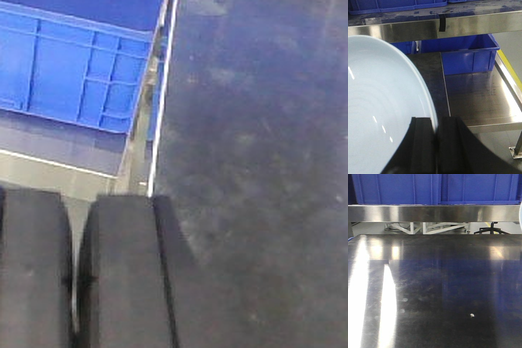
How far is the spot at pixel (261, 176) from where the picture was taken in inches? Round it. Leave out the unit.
14
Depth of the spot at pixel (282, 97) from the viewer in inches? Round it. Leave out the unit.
15
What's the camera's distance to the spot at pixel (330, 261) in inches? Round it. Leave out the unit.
13
